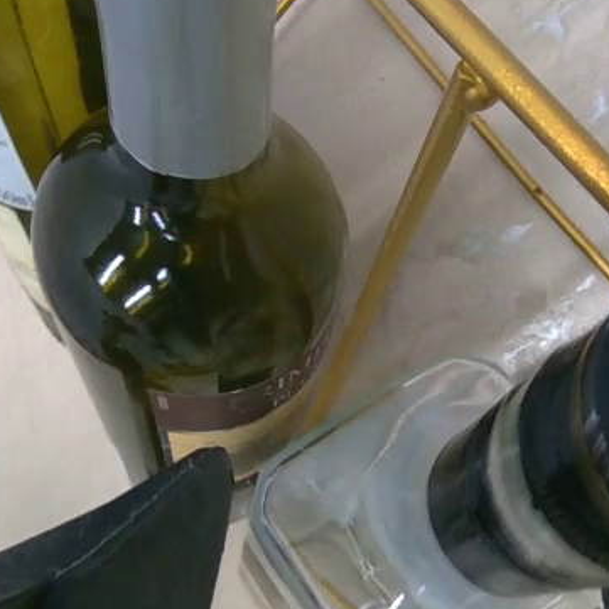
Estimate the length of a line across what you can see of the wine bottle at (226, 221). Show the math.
True span ≈ 6.9 cm
Endpoints: (34, 221), (344, 221)
Span in the image = 344 - 34 = 310 px
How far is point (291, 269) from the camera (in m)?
0.162
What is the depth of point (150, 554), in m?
0.102
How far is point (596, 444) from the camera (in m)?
0.065
